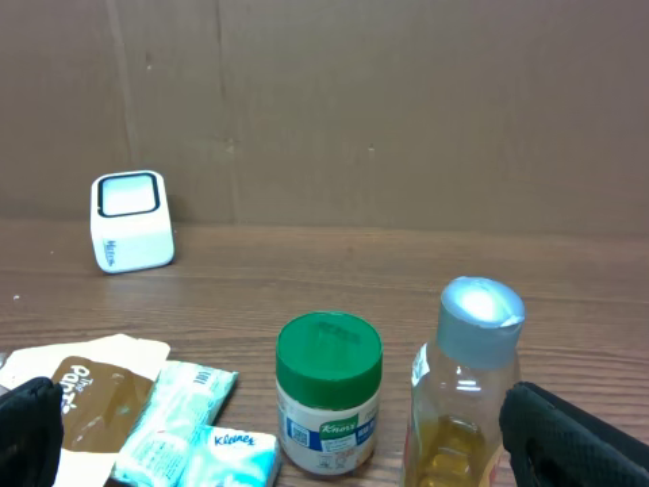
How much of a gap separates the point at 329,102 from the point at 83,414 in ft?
1.469

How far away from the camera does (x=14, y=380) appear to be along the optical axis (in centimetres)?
28.6

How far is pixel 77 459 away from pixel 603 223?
650 millimetres

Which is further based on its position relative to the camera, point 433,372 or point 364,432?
point 364,432

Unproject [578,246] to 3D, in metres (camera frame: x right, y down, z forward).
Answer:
(0.326, 0.004, 0.587)

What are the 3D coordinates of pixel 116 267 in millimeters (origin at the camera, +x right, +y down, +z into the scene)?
(-248, 28, 507)

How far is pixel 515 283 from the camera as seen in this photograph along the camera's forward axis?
502 millimetres

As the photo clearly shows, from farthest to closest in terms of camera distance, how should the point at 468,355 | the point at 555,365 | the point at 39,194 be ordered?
1. the point at 39,194
2. the point at 555,365
3. the point at 468,355

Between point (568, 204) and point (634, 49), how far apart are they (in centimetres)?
19.1

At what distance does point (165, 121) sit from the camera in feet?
1.943

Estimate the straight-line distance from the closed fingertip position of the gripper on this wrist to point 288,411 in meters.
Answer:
0.181

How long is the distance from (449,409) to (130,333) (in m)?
0.326

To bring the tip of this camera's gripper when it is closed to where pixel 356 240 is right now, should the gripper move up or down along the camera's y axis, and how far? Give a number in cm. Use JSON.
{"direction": "up", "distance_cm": 3.9}

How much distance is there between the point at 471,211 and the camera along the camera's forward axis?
615 mm

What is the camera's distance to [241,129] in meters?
0.590

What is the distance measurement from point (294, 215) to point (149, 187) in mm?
204

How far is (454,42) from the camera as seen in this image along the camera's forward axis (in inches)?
20.76

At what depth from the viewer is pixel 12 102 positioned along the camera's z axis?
0.595 meters

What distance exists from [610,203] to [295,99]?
0.434m

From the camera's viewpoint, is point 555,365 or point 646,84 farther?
point 646,84

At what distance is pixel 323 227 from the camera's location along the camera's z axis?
2.074 feet

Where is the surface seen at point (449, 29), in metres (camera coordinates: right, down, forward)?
(0.146, -0.251, 0.521)

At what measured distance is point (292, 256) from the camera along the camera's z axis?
55.3cm

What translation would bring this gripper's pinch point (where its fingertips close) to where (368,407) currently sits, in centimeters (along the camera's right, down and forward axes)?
(3.2, 6.2, 16.6)

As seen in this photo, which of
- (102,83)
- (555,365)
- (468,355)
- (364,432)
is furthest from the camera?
(102,83)

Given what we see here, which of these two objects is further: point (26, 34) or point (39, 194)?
point (39, 194)

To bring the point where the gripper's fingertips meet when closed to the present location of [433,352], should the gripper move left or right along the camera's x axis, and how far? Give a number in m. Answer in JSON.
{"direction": "right", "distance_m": 0.051}
